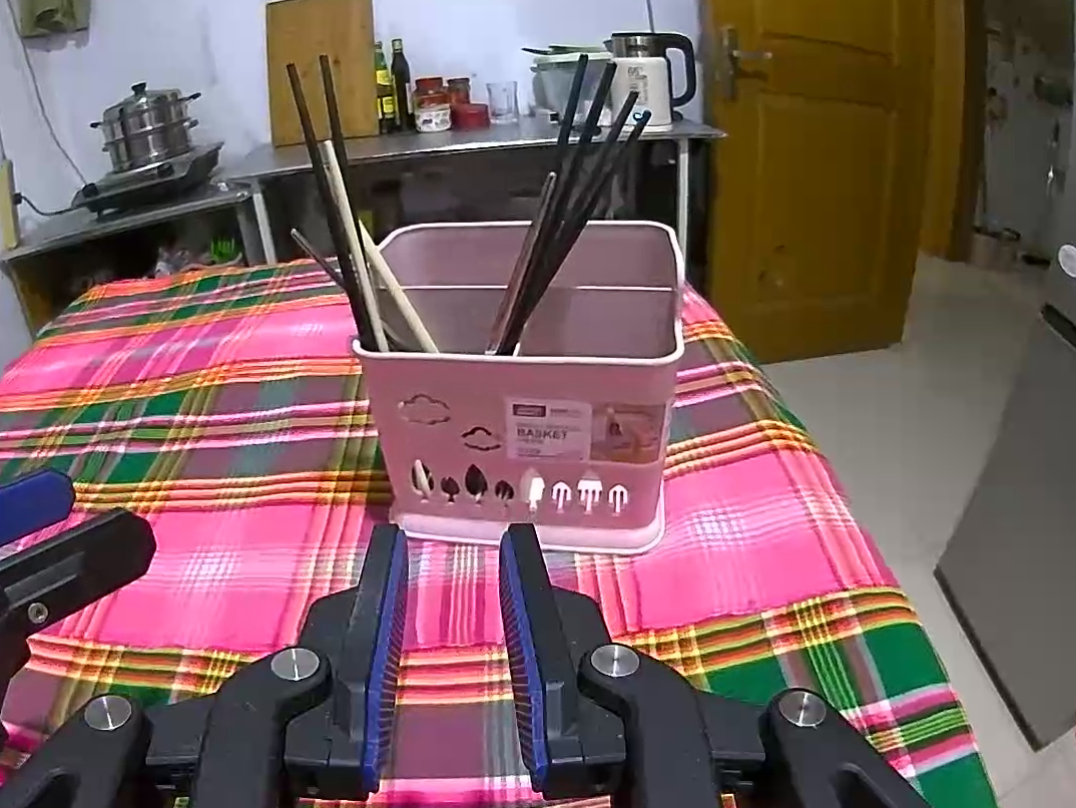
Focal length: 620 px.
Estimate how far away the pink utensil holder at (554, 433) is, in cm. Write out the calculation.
True size ≈ 13.7 cm
Edges: (366, 387), (674, 387)
Size in the image = 674 - 366 = 308 px
Depth = focal length · true size / size in the image = 620 · 13.7 / 308 = 27.6 cm
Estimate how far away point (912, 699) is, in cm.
18.3
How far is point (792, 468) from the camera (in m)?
0.310
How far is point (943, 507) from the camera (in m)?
1.107
